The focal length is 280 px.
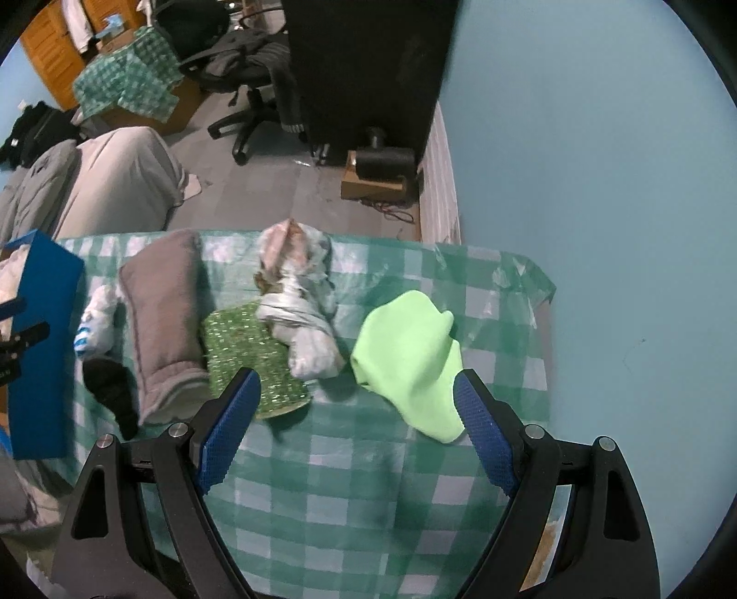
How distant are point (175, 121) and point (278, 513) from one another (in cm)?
195.0

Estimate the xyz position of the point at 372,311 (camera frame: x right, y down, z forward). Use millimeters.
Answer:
(14, 11, 246)

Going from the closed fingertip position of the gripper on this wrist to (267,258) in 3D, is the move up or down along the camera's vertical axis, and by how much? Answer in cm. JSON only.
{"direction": "up", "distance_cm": 7.1}

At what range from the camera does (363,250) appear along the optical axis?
10.59 inches

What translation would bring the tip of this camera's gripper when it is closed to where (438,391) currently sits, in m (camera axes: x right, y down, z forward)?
(0.065, 0.037, 0.082)

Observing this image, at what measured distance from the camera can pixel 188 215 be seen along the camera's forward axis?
1114mm

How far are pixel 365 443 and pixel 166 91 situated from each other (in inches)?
68.73

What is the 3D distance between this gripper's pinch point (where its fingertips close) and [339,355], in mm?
83

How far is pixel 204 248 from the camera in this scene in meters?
0.28

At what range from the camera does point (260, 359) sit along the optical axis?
22.1 centimetres

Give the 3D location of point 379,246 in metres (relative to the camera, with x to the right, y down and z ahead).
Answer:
(0.022, -0.050, 0.270)

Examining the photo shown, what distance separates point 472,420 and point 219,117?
1902 mm

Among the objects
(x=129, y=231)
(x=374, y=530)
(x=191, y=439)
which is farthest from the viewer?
(x=129, y=231)

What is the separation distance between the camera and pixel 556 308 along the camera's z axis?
0.24 metres

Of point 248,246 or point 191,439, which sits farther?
point 248,246

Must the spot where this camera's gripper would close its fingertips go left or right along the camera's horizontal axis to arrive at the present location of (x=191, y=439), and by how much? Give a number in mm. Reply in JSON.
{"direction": "left", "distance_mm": 49}

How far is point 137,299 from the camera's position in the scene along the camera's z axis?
0.22m

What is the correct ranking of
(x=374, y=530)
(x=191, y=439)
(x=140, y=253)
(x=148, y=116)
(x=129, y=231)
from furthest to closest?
1. (x=148, y=116)
2. (x=129, y=231)
3. (x=140, y=253)
4. (x=374, y=530)
5. (x=191, y=439)

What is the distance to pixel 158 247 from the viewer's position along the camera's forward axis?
25.2 centimetres

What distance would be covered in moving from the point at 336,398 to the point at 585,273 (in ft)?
0.82

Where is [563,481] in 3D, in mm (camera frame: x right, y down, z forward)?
(62, 55, 54)

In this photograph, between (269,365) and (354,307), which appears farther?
(354,307)

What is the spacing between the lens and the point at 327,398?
230mm

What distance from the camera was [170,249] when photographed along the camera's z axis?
24.6cm

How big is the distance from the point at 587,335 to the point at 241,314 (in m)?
0.31

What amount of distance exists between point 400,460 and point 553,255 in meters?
0.25

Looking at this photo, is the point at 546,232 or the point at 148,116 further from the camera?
the point at 148,116
